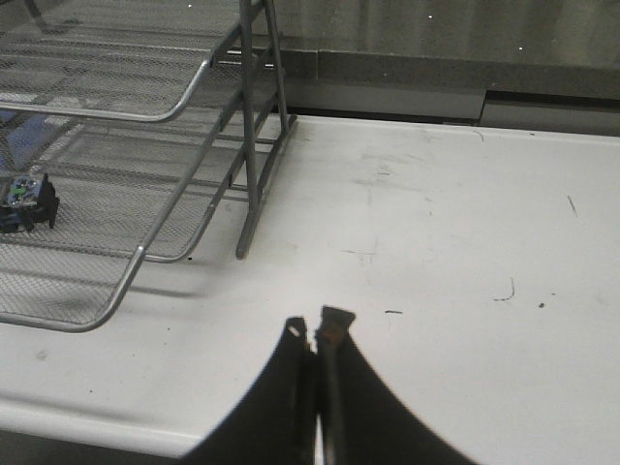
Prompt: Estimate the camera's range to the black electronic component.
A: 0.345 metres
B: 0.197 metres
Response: A

